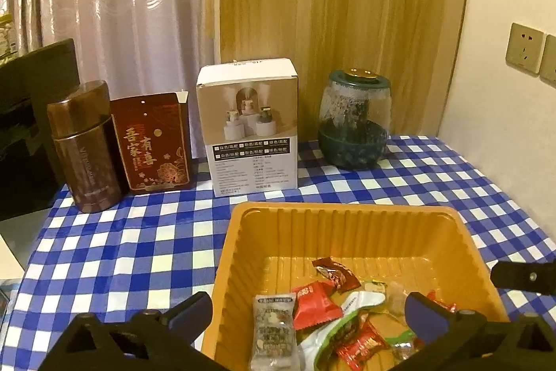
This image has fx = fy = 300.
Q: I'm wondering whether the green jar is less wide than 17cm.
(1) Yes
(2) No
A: 1
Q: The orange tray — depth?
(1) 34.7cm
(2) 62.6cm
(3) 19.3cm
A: 1
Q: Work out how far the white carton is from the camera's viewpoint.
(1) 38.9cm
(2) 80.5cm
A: 1
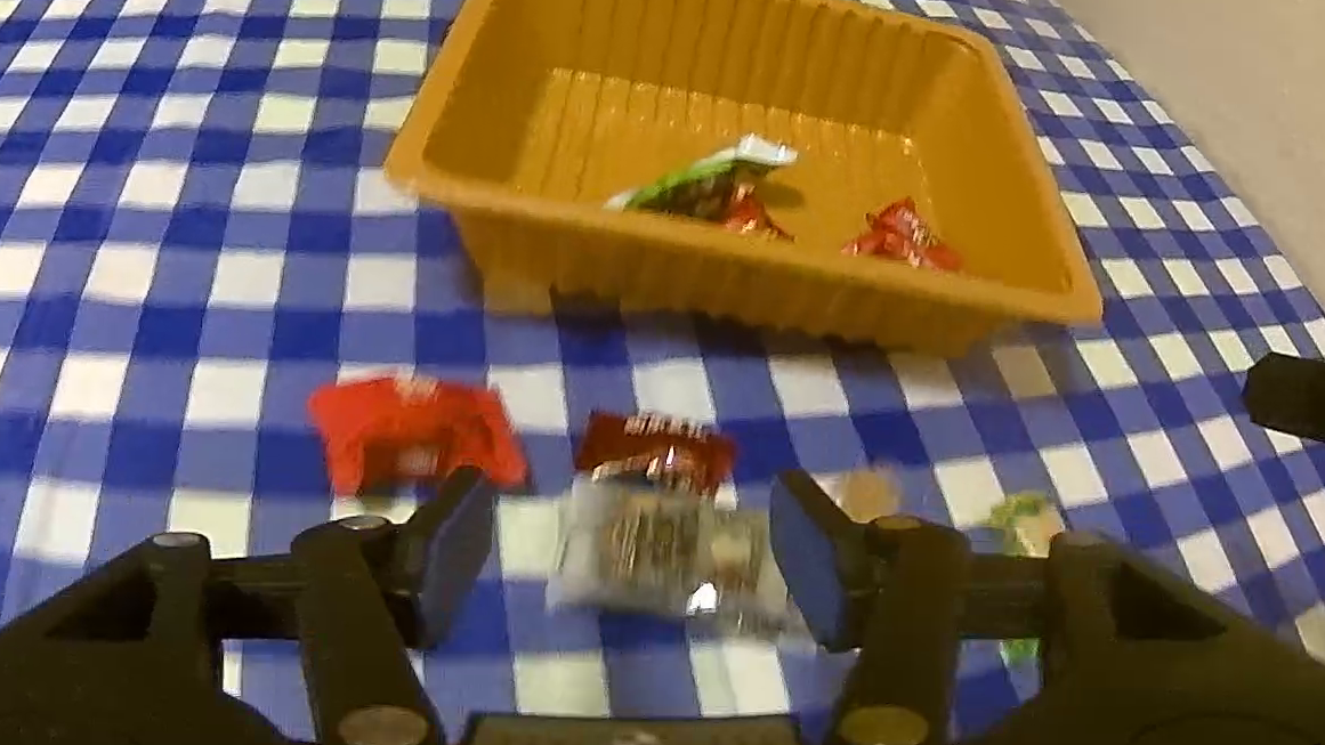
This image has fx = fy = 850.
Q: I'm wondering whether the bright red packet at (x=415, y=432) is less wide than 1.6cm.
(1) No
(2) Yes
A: 1
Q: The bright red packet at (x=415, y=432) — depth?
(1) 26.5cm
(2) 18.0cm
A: 1
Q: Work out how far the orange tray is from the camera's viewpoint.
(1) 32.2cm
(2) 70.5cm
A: 1
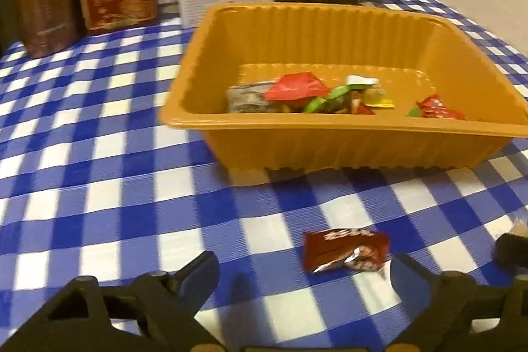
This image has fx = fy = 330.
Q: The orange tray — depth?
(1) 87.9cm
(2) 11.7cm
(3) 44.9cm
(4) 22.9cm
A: 4
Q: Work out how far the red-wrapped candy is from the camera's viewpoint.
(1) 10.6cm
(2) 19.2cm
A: 2
